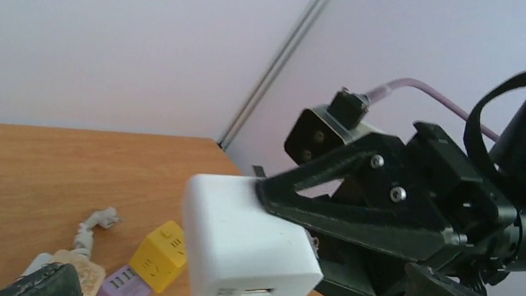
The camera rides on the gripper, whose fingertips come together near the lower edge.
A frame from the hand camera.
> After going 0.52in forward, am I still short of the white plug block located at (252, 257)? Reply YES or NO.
YES
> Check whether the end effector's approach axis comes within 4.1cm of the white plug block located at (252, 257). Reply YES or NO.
YES
